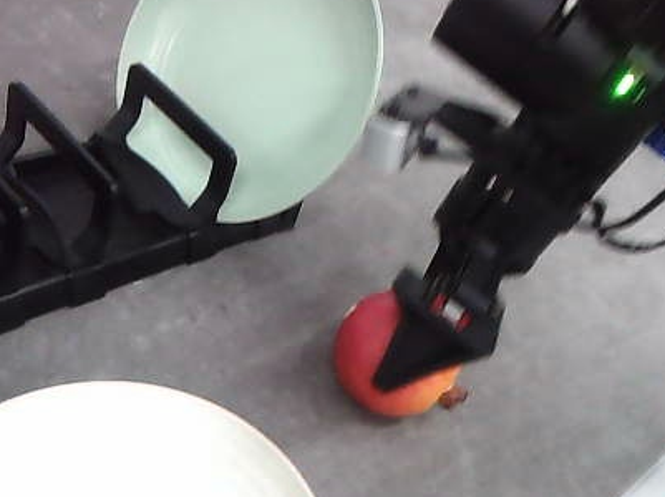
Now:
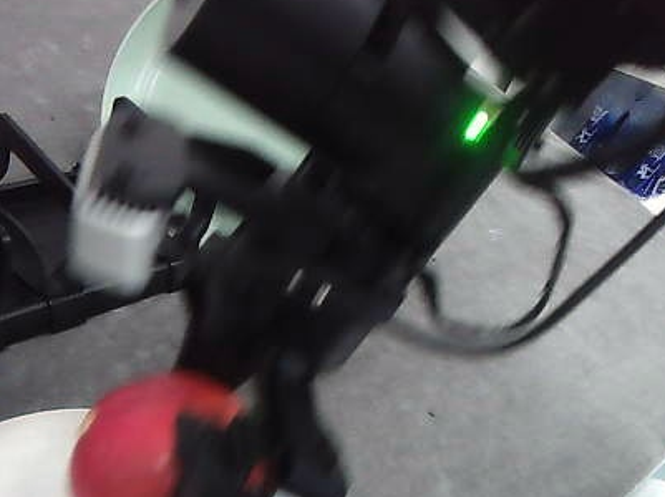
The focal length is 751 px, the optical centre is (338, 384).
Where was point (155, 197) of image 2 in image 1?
moved
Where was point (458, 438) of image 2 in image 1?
[481, 409]
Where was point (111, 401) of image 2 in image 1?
moved
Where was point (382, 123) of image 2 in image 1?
moved
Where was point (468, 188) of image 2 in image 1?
moved
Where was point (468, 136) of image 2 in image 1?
moved
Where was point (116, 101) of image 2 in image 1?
[132, 69]
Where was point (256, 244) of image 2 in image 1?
moved
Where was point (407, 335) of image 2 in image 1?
hidden
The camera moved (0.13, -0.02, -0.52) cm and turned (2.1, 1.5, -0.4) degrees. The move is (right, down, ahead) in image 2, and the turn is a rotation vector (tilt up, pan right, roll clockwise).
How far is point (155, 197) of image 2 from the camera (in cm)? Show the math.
In image 1: it moved, so can't triangulate
Depth by eye ≈ 23.5 cm
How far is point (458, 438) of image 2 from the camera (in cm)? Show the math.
In image 1: (481, 409)
Lens distortion: small
With the camera's turn undone = (481, 409) rotated by (-2.1, -1.5, 0.4) degrees = (461, 437)
Parallax in x = 461 - 458 = 3 px, too small to triangulate
Depth by eye ≈ 53.2 cm
